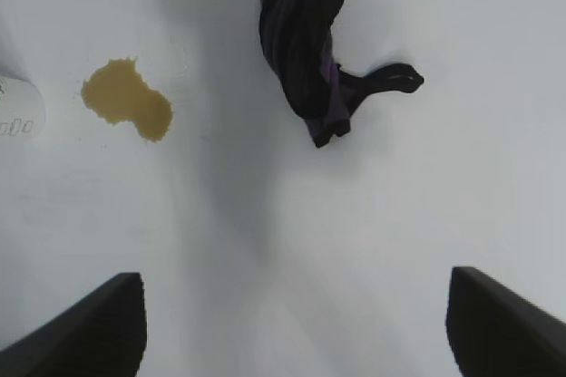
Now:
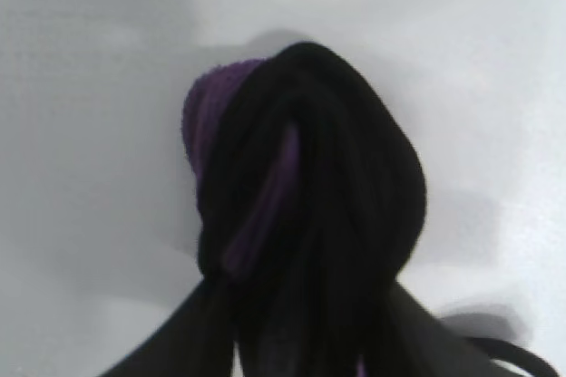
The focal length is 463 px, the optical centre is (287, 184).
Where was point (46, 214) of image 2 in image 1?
[209, 61]
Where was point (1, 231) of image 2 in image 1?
[191, 73]
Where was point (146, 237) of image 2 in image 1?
[250, 64]
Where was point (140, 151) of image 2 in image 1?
[245, 25]
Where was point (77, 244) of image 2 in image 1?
[222, 72]
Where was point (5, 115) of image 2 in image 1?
[193, 20]
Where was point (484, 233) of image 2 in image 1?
[392, 30]
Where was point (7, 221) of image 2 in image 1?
[193, 67]
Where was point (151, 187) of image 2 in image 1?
[250, 40]
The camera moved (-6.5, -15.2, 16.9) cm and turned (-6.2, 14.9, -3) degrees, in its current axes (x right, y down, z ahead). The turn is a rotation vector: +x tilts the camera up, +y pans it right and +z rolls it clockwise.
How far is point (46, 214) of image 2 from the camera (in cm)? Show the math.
Match in image 1: (209, 61)
Lens distortion: small
Without the rotation = (209, 61) rotated by (6.2, -14.9, 3) degrees = (80, -15)
Disparity in y = -15 − 214 = -229 px
Pixels from centre = -15 − 184 = -199 px
Depth = (focal length × move down − pixels from centre × move ahead) / disparity = (463 × (-15.2) − (-199) × 16.9) / (-229) = (-7037.6 − (-3363.1)) / (-229) = -3674.5 / (-229) = 16.0 cm
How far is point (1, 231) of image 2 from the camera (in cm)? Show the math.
Match in image 1: (191, 73)
Lens distortion: small
Without the rotation = (191, 73) rotated by (6.2, -14.9, 3) degrees = (57, -4)
Disparity in y = -4 − 231 = -235 px
Pixels from centre = -4 − 184 = -188 px
Depth = (focal length × move down − pixels from centre × move ahead) / disparity = (463 × (-15.2) − (-188) × 16.9) / (-235) = (-7037.6 − (-3177.2)) / (-235) = -3860.4 / (-235) = 16.4 cm
